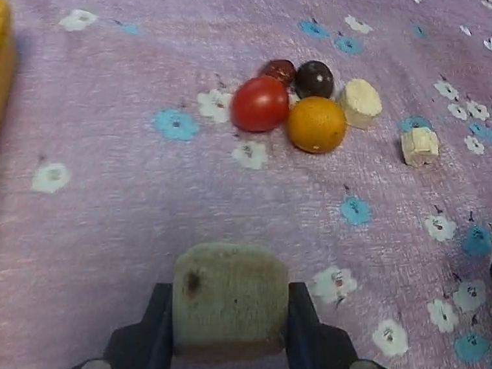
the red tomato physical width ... 3cm
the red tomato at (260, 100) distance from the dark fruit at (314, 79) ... 5cm
